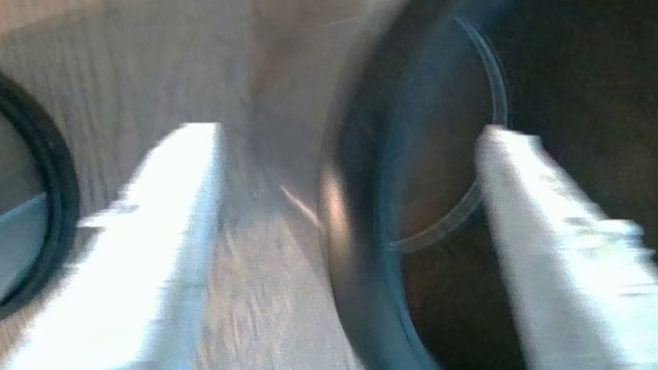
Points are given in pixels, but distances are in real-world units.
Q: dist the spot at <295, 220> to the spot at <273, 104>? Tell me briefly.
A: 0.109 metres
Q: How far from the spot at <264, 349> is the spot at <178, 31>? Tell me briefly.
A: Estimated: 0.306 metres.
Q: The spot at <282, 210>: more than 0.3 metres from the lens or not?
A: yes
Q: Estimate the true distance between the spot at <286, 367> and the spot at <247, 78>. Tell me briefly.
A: Around 0.279 metres.
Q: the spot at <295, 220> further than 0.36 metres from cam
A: yes
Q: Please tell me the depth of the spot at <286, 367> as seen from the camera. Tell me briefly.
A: Around 0.517 metres.
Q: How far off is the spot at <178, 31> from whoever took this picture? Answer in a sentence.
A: Its depth is about 0.456 metres.
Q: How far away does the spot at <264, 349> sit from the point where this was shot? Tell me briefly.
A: Maybe 0.510 metres.
